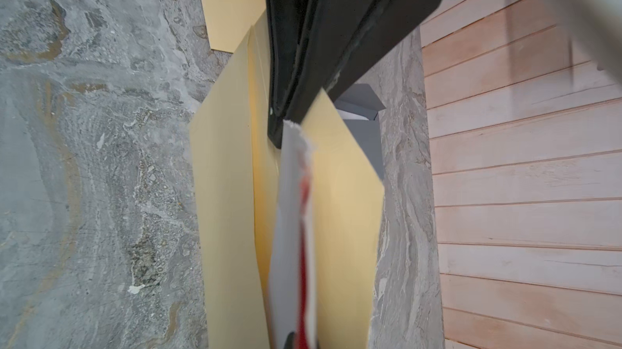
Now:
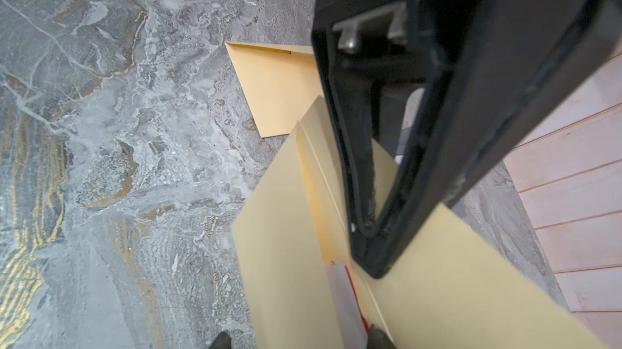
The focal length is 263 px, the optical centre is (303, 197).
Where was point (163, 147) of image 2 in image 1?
[102, 22]
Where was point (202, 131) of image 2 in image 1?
[147, 20]
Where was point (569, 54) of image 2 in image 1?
moved
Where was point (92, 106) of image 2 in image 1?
out of view
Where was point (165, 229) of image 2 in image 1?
[94, 106]
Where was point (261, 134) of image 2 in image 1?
[211, 45]
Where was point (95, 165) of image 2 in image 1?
[18, 15]
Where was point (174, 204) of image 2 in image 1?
[107, 84]
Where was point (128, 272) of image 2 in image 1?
[49, 135]
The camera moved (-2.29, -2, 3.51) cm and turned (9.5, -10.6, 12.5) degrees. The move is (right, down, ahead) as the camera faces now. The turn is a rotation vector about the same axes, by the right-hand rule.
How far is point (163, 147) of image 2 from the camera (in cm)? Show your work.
Same point in image 1: (102, 22)
Lens distortion: small, but non-square pixels can throw off triangulation
Estimated depth ≈ 21.7 cm
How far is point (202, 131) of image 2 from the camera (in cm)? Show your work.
Same point in image 1: (147, 20)
Lens distortion: small, but non-square pixels can throw off triangulation
Estimated depth ≈ 23.7 cm
